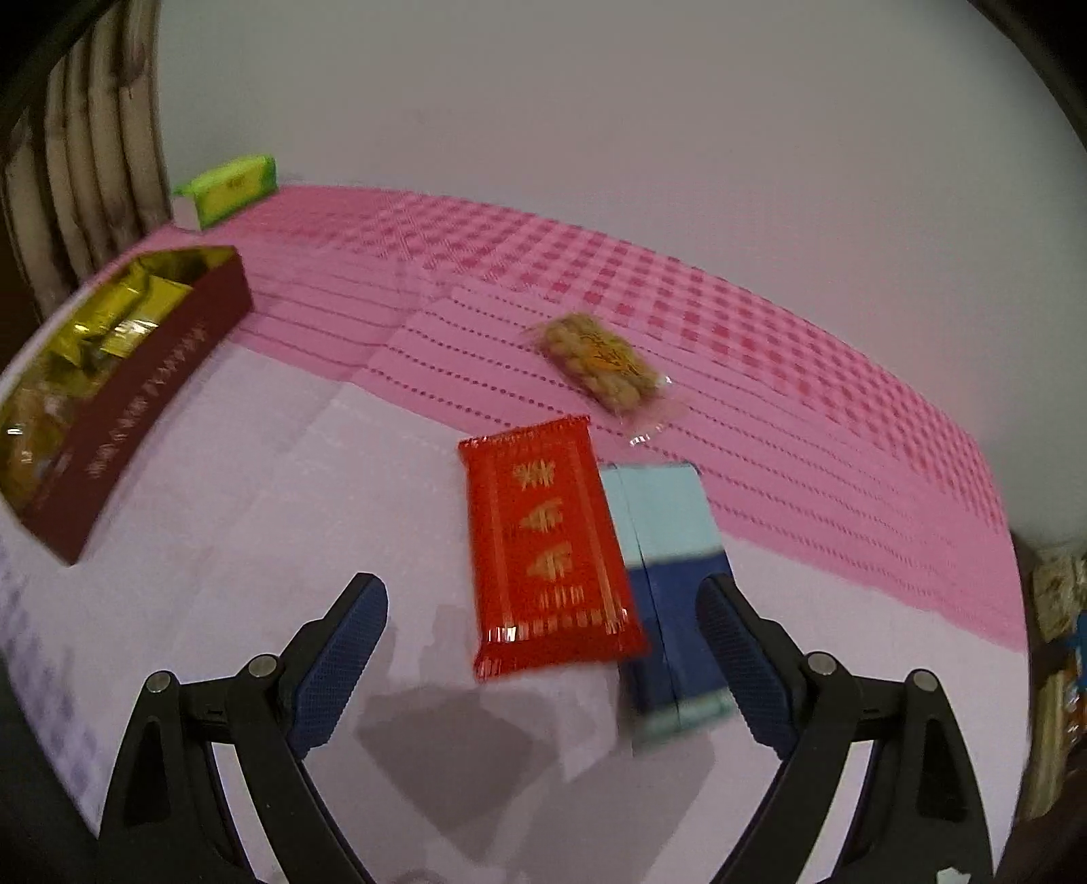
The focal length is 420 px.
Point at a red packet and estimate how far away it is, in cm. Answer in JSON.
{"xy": [552, 587], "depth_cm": 13.9}
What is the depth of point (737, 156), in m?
0.275
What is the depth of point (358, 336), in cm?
22.8
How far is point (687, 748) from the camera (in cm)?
12.3
